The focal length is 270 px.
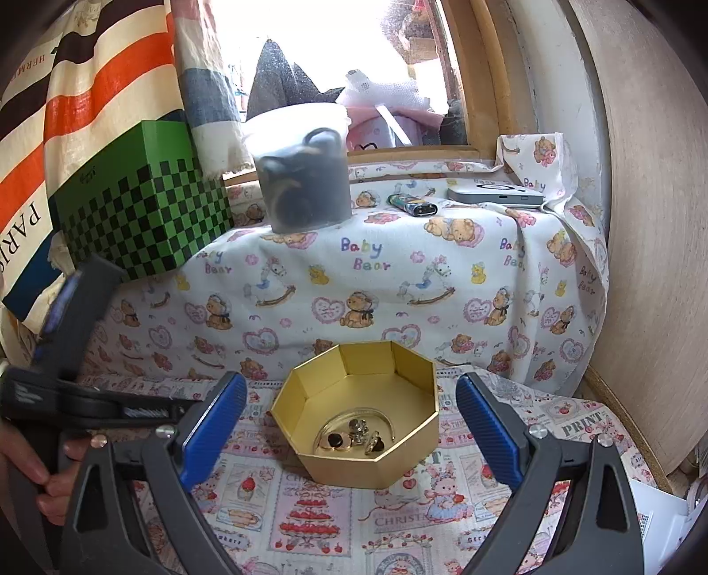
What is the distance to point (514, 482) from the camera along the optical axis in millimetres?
53

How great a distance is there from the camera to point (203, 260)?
0.693ft

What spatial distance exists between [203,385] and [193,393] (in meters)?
0.016

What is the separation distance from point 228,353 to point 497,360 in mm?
284

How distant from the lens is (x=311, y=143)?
0.182 m

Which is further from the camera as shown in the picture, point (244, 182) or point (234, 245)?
point (244, 182)

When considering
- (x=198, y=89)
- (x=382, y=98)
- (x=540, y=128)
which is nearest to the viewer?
(x=198, y=89)

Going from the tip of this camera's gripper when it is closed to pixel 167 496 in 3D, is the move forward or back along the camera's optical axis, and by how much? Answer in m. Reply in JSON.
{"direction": "back", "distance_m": 0.090}

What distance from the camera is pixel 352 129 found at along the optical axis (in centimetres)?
33.7

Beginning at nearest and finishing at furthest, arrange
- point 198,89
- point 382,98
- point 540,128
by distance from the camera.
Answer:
point 198,89 → point 540,128 → point 382,98

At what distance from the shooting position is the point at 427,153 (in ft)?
1.002

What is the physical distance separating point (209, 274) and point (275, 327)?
3.04 inches

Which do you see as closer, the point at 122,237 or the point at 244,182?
the point at 122,237

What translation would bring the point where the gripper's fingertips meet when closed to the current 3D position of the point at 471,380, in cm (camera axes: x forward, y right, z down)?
(-3.1, 4.7, -0.3)

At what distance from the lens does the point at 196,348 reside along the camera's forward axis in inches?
10.13

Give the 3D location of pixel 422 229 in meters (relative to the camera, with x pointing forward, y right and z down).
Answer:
(0.195, 0.053, -0.052)

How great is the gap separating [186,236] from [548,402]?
1.228 feet

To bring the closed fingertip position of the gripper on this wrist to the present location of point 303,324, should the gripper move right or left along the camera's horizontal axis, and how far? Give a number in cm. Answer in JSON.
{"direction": "left", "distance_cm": 4.5}

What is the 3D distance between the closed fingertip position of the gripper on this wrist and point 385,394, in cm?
11.3

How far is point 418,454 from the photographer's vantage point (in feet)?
0.506

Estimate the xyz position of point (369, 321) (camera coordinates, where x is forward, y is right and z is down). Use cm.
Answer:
(23.7, 1.5, 2.0)

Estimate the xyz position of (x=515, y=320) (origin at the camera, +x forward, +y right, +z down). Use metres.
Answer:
(0.227, 0.157, 0.021)

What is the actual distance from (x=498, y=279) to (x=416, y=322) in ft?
0.275

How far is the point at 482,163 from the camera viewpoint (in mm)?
291

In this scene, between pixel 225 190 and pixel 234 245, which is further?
pixel 225 190

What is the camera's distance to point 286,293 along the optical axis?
226 mm

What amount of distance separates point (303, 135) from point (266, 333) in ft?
0.574
